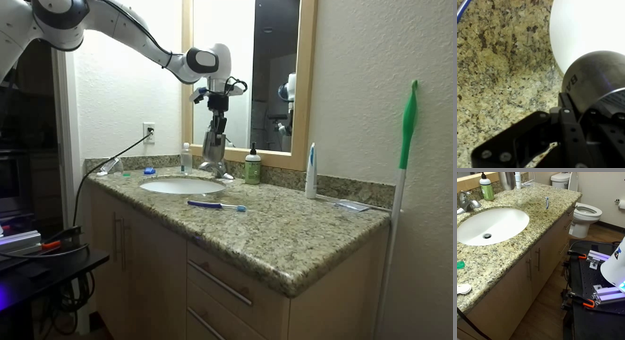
<question>what's the real distance the cup at (x=601, y=69) to point (x=527, y=76)</question>
<answer>About 21.7 cm</answer>
<question>Does point (x=503, y=122) appear closer to the camera than the cup at (x=601, y=69) in this picture?</question>
<answer>No</answer>
<question>Between point (x=604, y=14) and point (x=610, y=111), how far is it?</question>
<answer>About 22.8 cm</answer>
<question>Give me the range from the camera to point (x=529, y=35).</question>
<answer>About 32.2 cm</answer>
